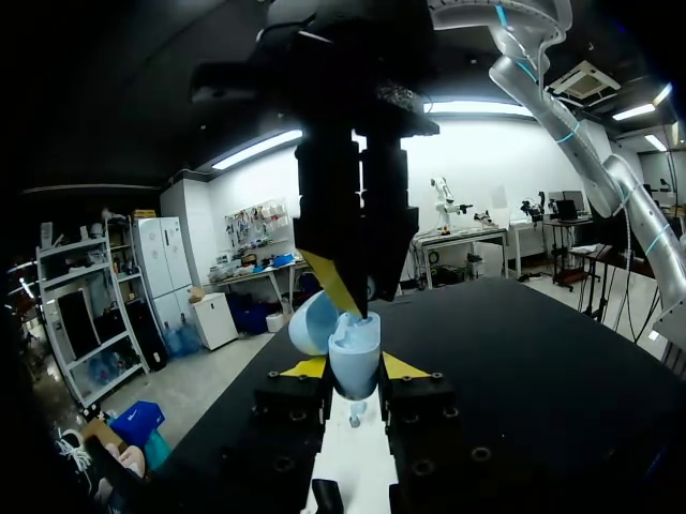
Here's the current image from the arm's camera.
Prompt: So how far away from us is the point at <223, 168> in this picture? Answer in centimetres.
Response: approx. 304.0 centimetres

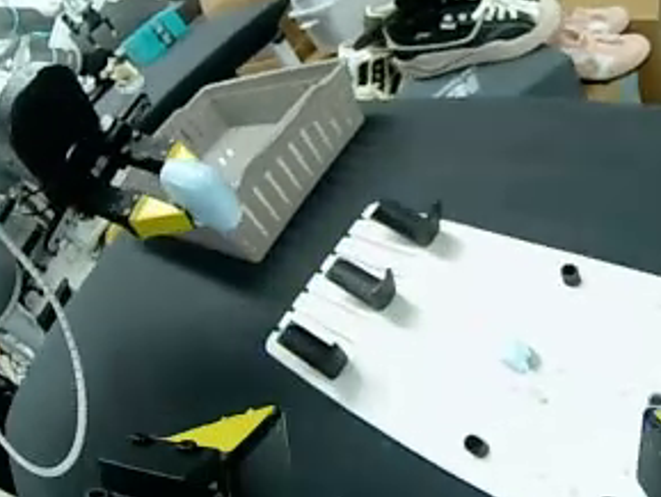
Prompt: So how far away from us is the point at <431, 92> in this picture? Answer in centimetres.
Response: approx. 76.0 centimetres

